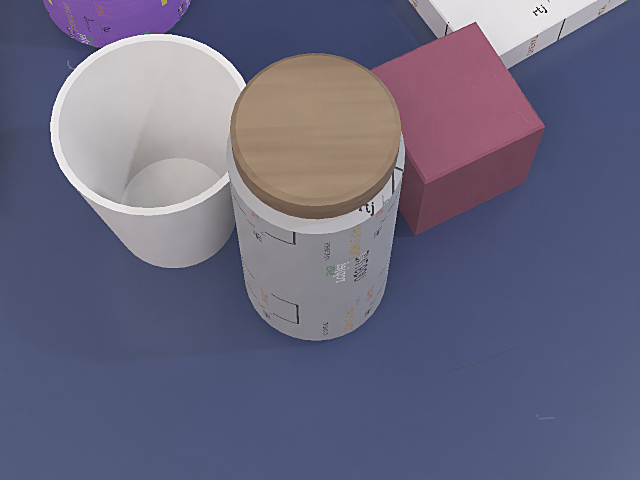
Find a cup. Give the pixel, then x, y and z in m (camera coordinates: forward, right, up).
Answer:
[152, 144], at (0.552, -0.075, 0.043)

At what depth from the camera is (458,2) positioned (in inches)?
22.69

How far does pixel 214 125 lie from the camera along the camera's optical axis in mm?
530

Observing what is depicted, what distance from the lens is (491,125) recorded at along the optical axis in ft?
1.678

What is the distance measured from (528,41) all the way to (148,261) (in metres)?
0.201

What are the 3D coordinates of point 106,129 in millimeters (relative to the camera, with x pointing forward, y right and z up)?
(522, -90, 47)

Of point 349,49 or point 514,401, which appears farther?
point 349,49

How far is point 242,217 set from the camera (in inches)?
17.39

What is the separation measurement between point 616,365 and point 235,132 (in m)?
0.216

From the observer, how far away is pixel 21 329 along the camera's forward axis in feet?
1.764

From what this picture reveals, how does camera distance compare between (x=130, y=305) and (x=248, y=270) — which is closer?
(x=248, y=270)

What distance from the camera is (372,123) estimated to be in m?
0.412

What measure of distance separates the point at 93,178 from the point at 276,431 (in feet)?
0.429

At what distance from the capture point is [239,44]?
591 mm

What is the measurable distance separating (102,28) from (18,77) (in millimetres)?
50

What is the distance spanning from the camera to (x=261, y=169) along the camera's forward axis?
0.406 meters

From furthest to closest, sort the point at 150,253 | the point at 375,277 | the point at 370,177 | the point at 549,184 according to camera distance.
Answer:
the point at 549,184, the point at 150,253, the point at 375,277, the point at 370,177

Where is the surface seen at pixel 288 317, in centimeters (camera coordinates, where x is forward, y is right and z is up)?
(50.8, -1.3, -3.2)
